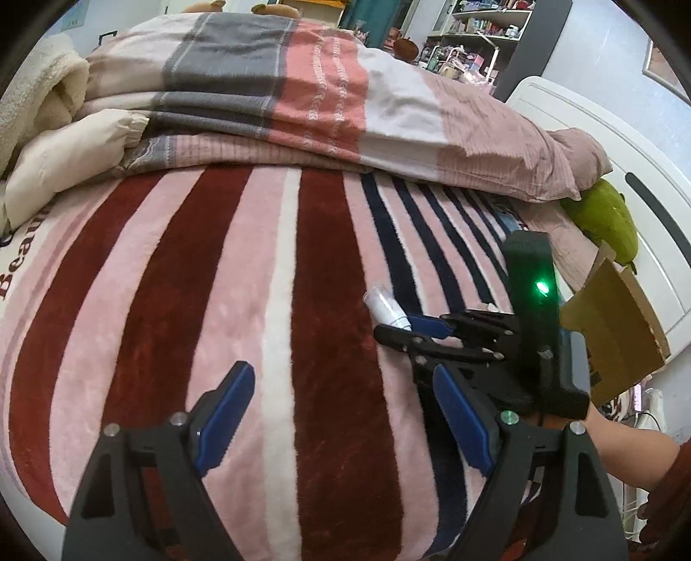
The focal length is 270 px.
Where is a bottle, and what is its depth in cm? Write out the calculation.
Position in the image: (387, 309)
Opposite edges: (374, 320), (398, 304)
Size in the image = sqrt((398 - 374)^2 + (320 - 304)^2) = 29 px
True size ≈ 2.7 cm
Distance from the camera = focal length * true size / size in the image = 270 * 2.7 / 29 = 25.1 cm
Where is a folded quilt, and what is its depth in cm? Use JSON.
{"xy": [302, 95], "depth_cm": 33.6}
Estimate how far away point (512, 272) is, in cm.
12.1
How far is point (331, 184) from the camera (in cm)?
39.5
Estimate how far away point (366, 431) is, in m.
0.18
